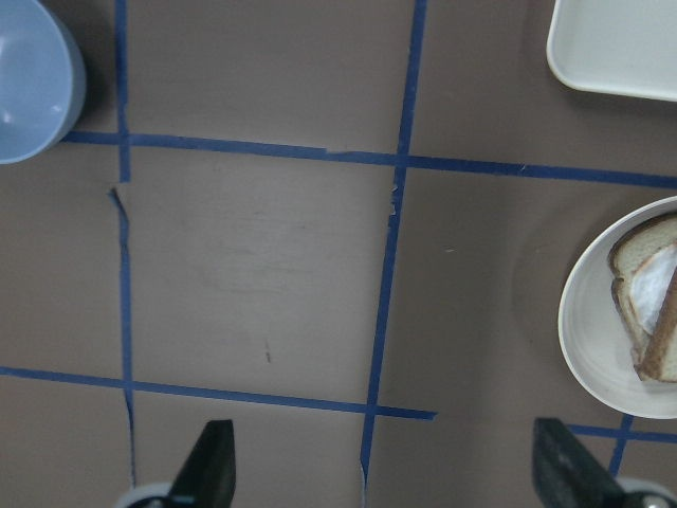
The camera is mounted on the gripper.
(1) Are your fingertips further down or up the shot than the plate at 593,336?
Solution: down
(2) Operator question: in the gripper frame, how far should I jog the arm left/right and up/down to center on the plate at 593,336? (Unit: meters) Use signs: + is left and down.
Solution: (-0.20, 0.04)
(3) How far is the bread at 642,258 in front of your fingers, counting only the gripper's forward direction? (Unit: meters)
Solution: 0.22
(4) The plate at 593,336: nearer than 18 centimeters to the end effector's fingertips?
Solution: no
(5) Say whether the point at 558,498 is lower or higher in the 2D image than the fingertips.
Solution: lower
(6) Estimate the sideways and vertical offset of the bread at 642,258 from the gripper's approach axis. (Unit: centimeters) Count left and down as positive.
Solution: (-22, -3)
